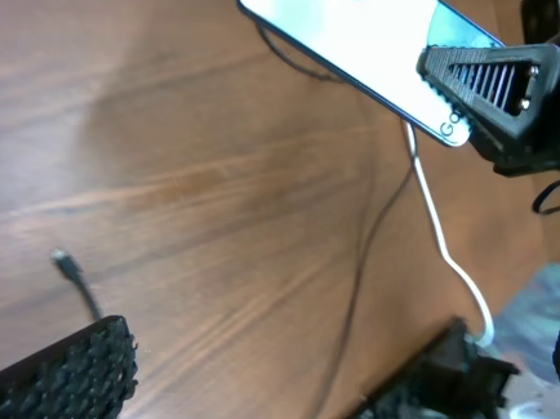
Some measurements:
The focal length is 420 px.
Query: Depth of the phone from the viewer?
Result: 0.244 meters
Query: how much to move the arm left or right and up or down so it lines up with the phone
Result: right by 0.004 meters and up by 0.062 meters
